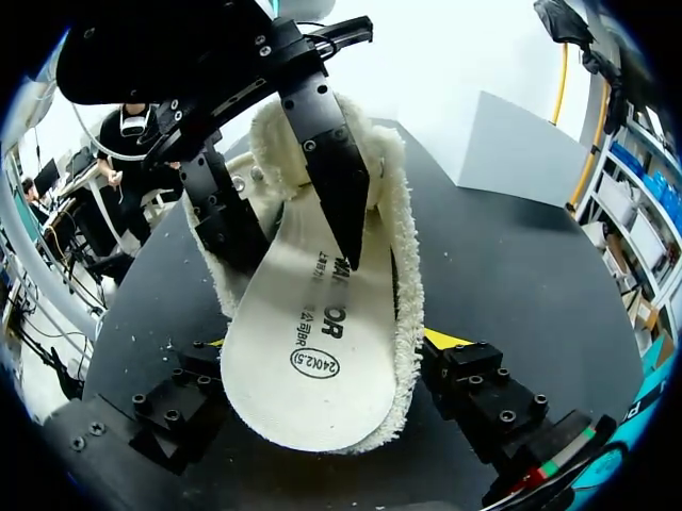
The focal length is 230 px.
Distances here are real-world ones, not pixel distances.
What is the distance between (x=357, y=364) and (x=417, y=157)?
0.343 meters

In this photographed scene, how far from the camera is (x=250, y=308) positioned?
0.086m

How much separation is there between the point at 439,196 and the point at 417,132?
0.786 ft

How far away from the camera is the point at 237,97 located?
6.9 cm

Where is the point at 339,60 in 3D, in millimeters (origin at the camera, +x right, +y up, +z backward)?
(-10, 587, -497)

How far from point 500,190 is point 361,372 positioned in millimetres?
329

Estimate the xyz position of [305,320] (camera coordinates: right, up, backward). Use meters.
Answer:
(-0.015, -0.028, -0.088)

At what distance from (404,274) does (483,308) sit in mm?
103

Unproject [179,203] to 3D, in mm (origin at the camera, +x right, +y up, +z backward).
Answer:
(-214, 65, -234)

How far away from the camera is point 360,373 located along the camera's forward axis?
75 mm

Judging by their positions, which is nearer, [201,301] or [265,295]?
[265,295]

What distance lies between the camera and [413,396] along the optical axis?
4.04 inches

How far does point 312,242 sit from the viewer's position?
11.9 cm

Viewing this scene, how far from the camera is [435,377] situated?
72 millimetres

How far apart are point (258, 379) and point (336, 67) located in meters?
0.762

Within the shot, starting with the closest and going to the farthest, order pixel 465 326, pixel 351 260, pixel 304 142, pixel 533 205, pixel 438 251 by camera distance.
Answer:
1. pixel 304 142
2. pixel 351 260
3. pixel 465 326
4. pixel 438 251
5. pixel 533 205

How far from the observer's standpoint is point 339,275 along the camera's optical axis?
10.6 cm

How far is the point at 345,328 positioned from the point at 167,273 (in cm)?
17.2

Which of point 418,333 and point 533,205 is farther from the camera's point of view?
point 533,205

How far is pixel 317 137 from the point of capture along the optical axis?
0.079 meters

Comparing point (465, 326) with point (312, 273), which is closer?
point (312, 273)

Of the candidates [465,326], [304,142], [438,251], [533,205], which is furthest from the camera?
[533,205]

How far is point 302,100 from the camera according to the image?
0.072 metres
